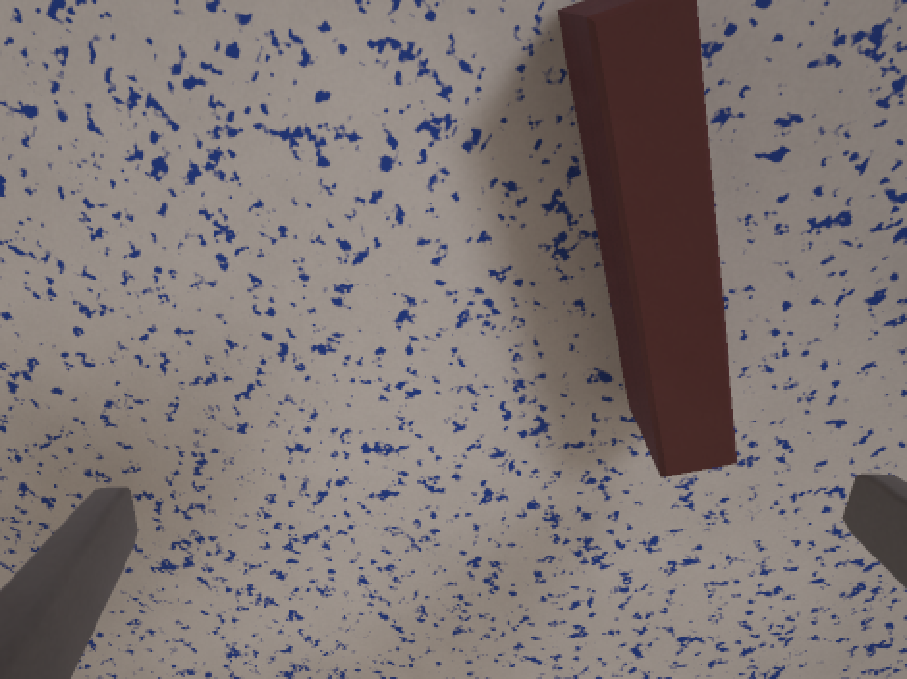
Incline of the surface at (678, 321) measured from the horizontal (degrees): 0 degrees
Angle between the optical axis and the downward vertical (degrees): 30 degrees
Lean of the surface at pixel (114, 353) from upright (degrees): 90 degrees
